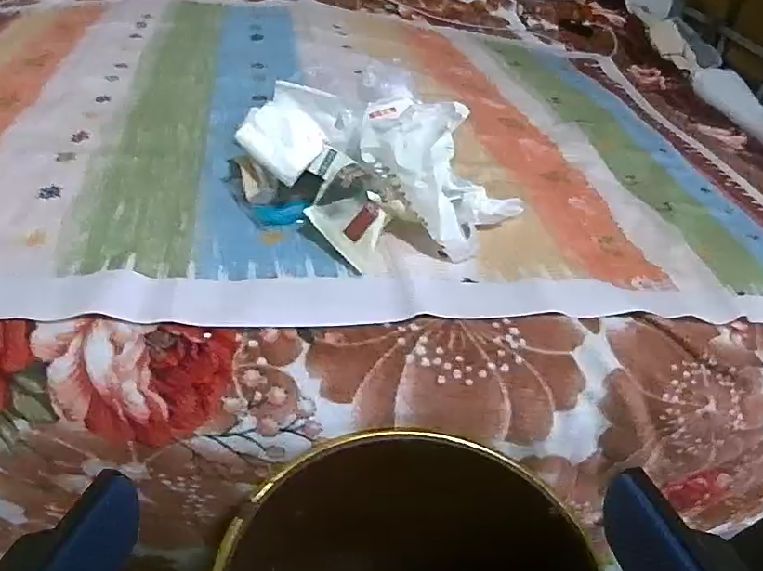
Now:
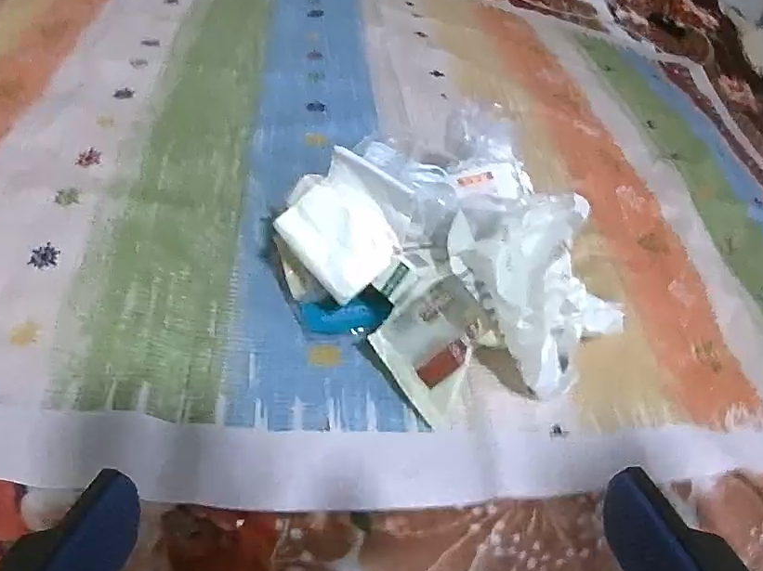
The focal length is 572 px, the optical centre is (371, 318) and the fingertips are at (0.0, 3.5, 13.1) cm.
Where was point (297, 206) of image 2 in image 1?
[249, 122]
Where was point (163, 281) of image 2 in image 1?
[143, 200]
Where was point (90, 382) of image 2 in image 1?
[89, 259]
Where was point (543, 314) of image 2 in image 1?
[434, 175]
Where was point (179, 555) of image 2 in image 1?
[158, 365]
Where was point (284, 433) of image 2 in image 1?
[241, 281]
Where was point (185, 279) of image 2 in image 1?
[160, 198]
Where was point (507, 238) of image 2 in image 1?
[402, 129]
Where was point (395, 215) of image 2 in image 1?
[318, 124]
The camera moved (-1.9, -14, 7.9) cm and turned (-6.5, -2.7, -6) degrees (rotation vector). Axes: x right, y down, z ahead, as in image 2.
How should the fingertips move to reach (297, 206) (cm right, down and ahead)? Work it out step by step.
Match in image 1: (249, 122)
Lens distortion: too large to triangulate
Depth ≈ 32.5 cm
Right of the camera ≈ -4.3 cm
Down from the camera ≈ -6.5 cm
From the fingertips = (right, down, depth) − fingertips = (-4.3, -6.5, 32.5) − (0.0, 3.5, 13.1) = (-4.3, -10.0, 19.4) cm
Between the fingers? no
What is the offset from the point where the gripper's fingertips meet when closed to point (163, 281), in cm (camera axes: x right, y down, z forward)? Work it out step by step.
Match in image 1: (143, 200)
Lens distortion: too large to triangulate
Depth ≈ 34.9 cm
Right of the camera ≈ -13.4 cm
Down from the camera ≈ -2.4 cm
From the fingertips = (right, down, depth) − fingertips = (-13.4, -2.4, 34.9) − (0.0, 3.5, 13.1) = (-13.4, -5.9, 21.8) cm
Between the fingers? no
